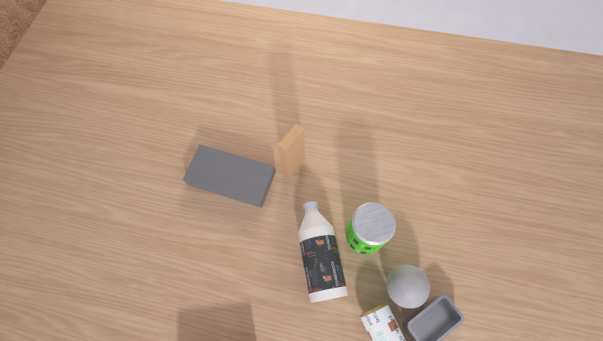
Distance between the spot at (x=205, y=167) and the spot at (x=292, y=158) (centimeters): 19
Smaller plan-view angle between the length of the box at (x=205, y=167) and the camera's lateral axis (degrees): 18
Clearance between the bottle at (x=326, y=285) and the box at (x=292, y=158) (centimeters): 8
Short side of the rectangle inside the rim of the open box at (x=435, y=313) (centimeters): 4
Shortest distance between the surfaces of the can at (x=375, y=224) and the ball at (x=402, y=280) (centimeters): 4
